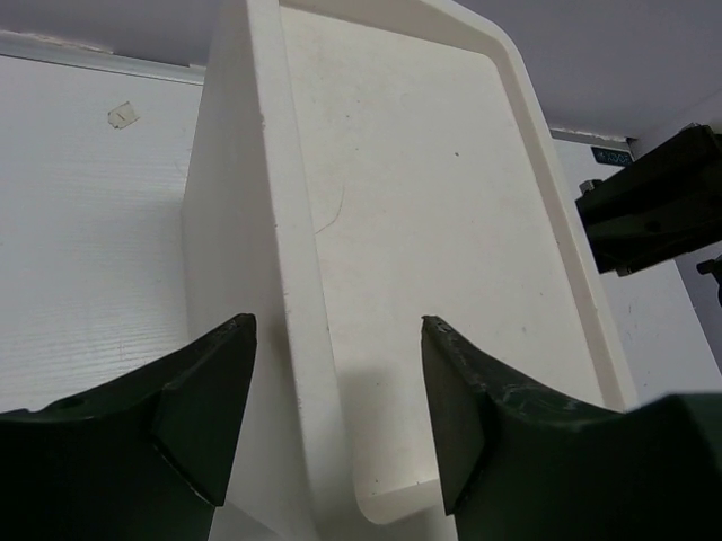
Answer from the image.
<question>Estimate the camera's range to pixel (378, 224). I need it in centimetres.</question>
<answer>It's 20.8 cm away.</answer>
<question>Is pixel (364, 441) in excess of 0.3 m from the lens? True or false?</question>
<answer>False</answer>
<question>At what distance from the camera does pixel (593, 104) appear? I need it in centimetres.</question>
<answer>70.2 cm.</answer>
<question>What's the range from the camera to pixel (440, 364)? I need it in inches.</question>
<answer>Looks like 4.3 in.</answer>
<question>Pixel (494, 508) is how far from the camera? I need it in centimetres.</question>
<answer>It's 7.2 cm away.</answer>
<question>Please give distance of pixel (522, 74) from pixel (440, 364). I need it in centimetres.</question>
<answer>About 25.7 cm.</answer>
